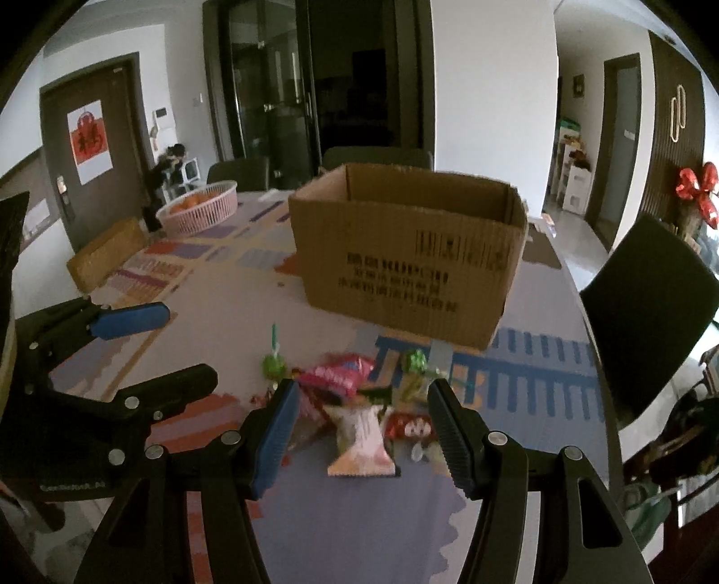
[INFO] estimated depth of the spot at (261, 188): 86.4 cm.
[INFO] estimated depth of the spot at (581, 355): 26.8 cm.
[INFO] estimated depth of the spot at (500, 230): 19.7 cm.
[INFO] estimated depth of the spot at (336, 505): 18.3 cm.
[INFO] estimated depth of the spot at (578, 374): 24.9 cm.
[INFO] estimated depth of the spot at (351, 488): 19.4 cm.
